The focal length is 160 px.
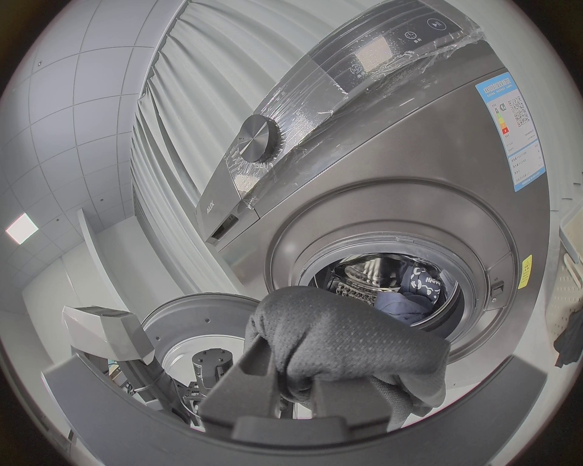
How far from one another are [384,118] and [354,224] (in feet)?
0.399

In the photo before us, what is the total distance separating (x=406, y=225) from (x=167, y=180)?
163.1cm

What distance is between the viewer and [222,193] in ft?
0.851

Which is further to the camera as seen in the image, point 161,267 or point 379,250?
point 161,267

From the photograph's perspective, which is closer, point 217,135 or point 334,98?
point 334,98

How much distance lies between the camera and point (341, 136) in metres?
0.137

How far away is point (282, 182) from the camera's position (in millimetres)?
195

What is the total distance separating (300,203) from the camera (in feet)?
0.652

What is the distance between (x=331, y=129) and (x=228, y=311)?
0.344 m

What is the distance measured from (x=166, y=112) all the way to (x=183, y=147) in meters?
0.478

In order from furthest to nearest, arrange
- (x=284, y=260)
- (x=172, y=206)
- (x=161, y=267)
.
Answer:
(x=161, y=267), (x=172, y=206), (x=284, y=260)

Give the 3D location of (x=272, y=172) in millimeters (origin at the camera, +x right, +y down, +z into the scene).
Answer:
(-25, -75, 189)

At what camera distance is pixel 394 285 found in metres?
0.544

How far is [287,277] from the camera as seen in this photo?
30.1 centimetres

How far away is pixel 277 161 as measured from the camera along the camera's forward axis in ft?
0.580

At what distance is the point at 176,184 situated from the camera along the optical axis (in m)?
1.162

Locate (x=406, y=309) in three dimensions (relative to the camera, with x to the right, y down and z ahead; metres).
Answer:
(0.284, 0.191, 0.314)

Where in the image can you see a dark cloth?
[570, 346]
